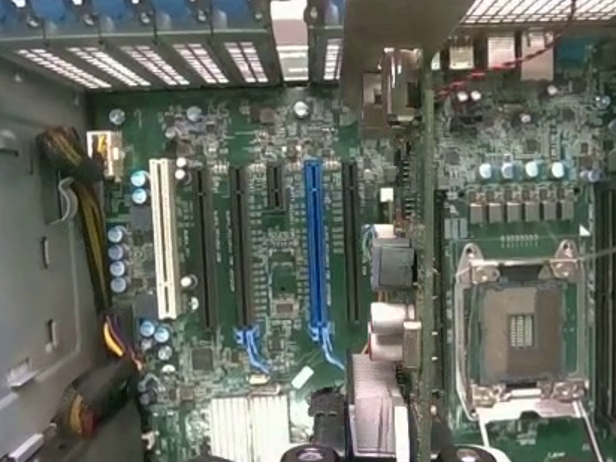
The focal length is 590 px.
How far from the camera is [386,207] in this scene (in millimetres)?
311

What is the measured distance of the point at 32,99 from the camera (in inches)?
10.51

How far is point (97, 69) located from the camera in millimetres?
271

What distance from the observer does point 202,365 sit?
33.2 cm

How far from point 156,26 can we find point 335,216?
146 mm

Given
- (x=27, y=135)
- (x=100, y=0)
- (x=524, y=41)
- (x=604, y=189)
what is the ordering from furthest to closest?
1. (x=604, y=189)
2. (x=524, y=41)
3. (x=27, y=135)
4. (x=100, y=0)

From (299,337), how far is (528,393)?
0.440ft

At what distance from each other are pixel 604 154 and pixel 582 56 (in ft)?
0.185

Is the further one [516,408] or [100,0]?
[516,408]

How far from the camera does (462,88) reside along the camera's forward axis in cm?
31.9

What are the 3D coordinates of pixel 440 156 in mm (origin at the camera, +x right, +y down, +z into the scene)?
(74, -42, 325)

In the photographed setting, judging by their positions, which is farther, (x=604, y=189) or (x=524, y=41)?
(x=604, y=189)

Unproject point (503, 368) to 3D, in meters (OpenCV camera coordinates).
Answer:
(0.112, 0.079, 0.328)

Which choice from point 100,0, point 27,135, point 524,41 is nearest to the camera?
point 100,0

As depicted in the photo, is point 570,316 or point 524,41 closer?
point 524,41

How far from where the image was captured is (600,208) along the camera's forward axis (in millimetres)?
321

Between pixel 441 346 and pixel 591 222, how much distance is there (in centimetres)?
11.1

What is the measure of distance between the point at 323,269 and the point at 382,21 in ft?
0.748

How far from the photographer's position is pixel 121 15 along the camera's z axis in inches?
8.36

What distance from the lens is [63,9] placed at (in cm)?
20.8

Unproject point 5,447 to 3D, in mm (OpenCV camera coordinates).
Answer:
(-116, 83, 230)

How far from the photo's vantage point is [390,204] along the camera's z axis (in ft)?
1.003

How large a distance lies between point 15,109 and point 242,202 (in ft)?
0.390
